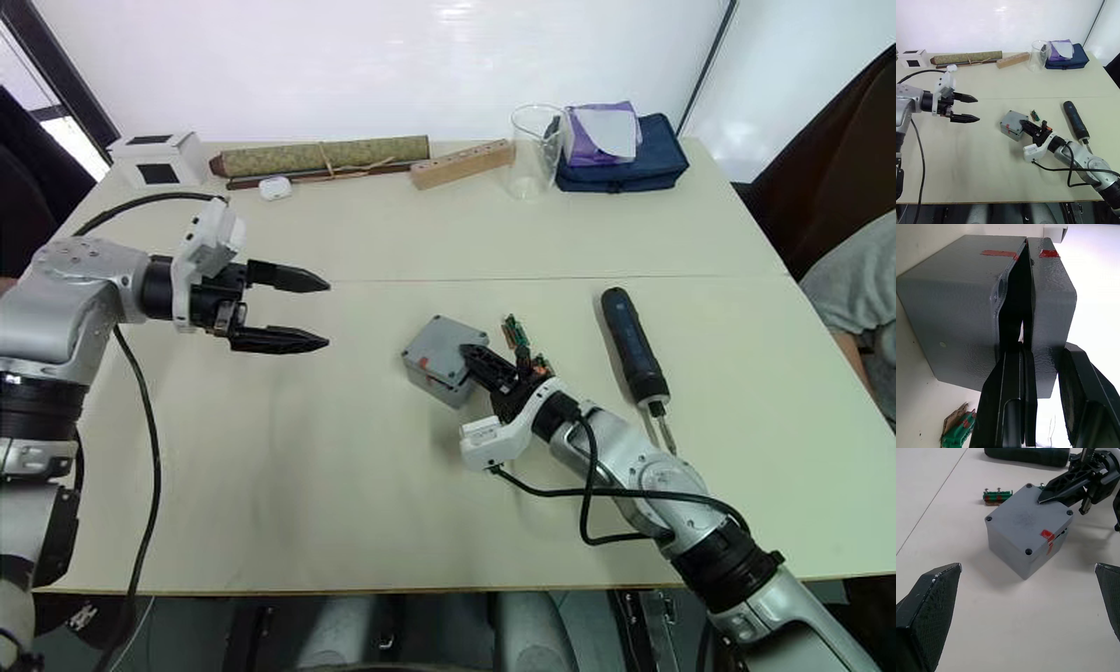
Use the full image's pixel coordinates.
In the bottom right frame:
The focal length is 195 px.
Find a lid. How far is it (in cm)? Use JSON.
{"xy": [1027, 517], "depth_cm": 21.9}
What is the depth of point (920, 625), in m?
0.060
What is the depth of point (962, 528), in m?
0.285
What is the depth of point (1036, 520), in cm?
21.6
